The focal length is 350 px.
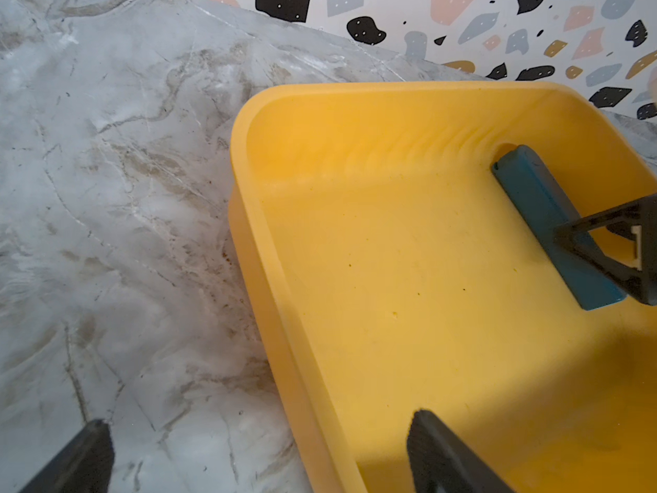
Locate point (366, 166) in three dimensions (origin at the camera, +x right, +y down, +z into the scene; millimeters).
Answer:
(26, -56, 272)

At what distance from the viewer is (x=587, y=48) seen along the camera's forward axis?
49.1cm

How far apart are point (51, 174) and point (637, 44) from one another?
0.648m

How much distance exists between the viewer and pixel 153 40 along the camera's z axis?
0.806ft

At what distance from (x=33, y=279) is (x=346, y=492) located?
0.165 meters

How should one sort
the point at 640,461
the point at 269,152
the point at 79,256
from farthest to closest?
the point at 640,461
the point at 269,152
the point at 79,256

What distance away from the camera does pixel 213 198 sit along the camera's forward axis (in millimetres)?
217

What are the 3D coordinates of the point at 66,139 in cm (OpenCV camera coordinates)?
(-15.8, -6.1, 18.4)

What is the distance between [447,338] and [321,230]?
4.15 inches

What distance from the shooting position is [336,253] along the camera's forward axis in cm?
23.8

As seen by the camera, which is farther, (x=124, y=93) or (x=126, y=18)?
(x=126, y=18)

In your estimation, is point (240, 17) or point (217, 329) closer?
point (217, 329)

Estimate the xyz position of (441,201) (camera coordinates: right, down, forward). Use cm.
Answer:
(8.6, -3.4, 30.9)

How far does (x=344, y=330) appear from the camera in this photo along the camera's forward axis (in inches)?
8.58

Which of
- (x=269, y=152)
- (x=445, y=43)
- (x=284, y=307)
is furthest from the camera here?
(x=445, y=43)

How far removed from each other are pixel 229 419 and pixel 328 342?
0.223 feet

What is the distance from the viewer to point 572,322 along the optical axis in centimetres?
32.1

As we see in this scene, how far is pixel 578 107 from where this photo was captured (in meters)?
0.339

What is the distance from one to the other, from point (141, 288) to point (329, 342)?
110 millimetres

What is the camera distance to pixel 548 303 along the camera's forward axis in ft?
1.039

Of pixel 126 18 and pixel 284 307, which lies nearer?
pixel 284 307

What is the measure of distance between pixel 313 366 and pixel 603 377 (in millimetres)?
277

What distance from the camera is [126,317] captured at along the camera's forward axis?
165 mm
